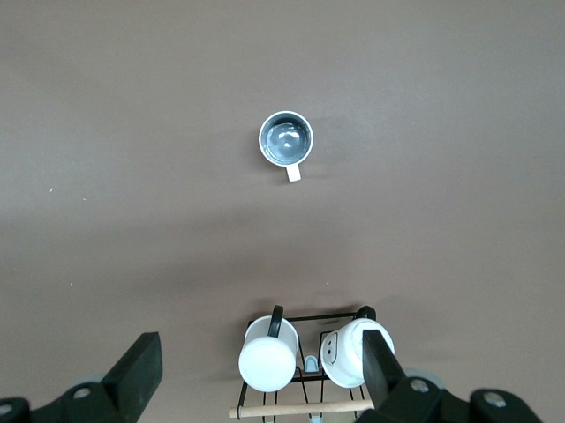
The photo places the surface at (61, 204) at a depth of 63.9 cm.
The photo places the surface at (56, 229) at a depth of 64.6 cm.
The photo places the surface at (478, 405) at a depth of 9.4 cm.
The photo places the surface at (331, 385) at a depth of 66.7 cm.
The photo places the surface at (475, 358) at a depth of 66.1 cm.
The photo places the surface at (24, 151) at a depth of 62.4 cm.
